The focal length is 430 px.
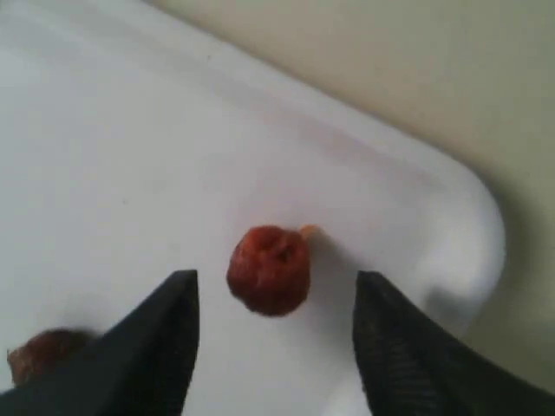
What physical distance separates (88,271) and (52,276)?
0.02 metres

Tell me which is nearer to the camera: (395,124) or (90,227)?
(395,124)

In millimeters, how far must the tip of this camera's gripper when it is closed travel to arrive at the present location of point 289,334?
41

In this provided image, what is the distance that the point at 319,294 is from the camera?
0.15 m

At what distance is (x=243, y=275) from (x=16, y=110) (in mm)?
96

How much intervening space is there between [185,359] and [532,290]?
0.11m

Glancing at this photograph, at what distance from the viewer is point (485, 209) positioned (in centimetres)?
12.1

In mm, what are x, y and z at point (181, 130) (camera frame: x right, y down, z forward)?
(-30, -19, 138)

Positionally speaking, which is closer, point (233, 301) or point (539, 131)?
point (539, 131)

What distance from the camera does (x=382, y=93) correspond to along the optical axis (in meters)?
0.12

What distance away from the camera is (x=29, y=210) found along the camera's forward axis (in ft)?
0.52

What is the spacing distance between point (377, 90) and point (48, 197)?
12.0 cm

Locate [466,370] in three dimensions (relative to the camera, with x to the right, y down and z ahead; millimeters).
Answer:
(32, 30, 72)

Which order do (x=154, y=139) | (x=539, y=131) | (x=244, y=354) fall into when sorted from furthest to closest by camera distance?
(x=244, y=354) → (x=154, y=139) → (x=539, y=131)

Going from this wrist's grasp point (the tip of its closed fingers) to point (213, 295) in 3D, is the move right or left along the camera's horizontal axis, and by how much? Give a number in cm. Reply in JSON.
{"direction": "left", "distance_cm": 2.4}

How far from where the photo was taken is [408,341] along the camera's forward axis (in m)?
0.08

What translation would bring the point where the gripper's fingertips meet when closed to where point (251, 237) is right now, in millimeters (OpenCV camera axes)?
(-9, -16, 12)

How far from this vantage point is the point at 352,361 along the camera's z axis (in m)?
0.15

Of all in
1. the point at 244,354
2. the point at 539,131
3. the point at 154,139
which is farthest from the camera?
the point at 244,354

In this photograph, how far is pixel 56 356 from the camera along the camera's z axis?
0.508 ft

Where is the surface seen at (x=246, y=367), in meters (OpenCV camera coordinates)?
(-0.011, 0.068, 0.163)

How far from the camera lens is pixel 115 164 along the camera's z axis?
0.480ft

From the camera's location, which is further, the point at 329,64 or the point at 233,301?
the point at 233,301

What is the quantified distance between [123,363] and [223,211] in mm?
76

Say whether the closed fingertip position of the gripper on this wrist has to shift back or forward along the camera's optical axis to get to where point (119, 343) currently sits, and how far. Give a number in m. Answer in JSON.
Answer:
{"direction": "back", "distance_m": 0.041}

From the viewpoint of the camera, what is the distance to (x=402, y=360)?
0.08 m

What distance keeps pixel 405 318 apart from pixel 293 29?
83 mm
